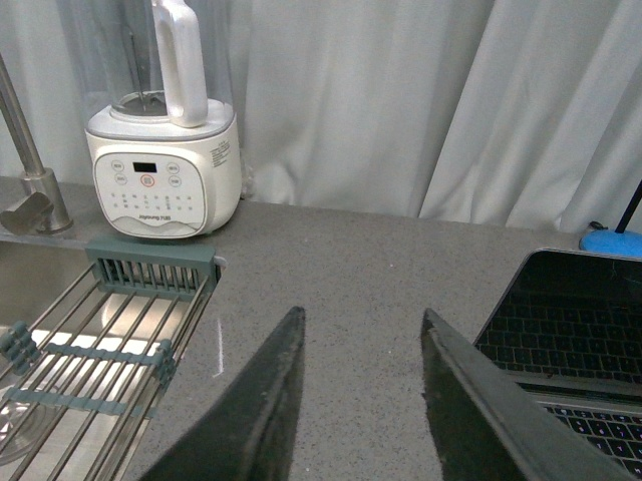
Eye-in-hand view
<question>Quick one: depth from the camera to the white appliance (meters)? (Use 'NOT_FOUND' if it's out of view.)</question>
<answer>~0.539 metres</answer>
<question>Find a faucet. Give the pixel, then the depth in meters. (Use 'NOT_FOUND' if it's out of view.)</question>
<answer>(x=25, y=150), 0.560 metres</answer>
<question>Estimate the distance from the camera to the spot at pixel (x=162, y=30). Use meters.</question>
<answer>~0.487 metres</answer>
